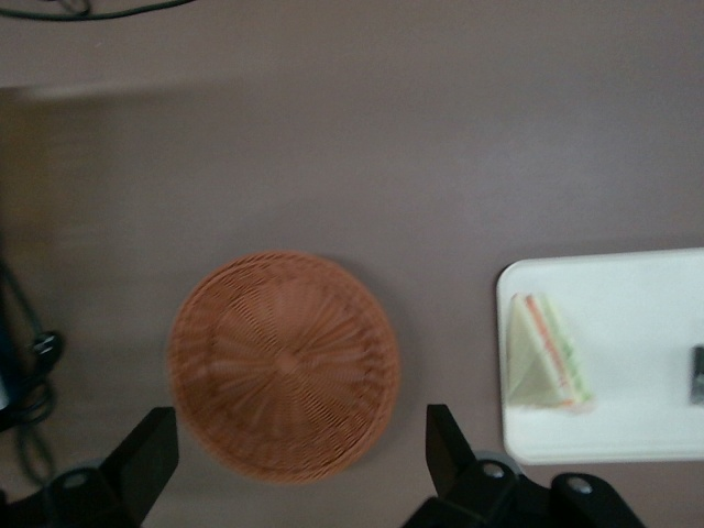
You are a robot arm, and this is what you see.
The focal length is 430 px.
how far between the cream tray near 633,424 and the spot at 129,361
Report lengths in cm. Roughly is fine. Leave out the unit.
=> 68
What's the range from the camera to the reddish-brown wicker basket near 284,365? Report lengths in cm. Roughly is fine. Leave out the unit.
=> 57
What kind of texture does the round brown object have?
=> A woven wicker texture
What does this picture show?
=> A robot gripper is over a grey surface holding a round woven basket and a white tray with a sandwich wedge and a small dark object on it, with some dark cables at the left.
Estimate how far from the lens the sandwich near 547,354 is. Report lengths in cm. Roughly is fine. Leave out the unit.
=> 55
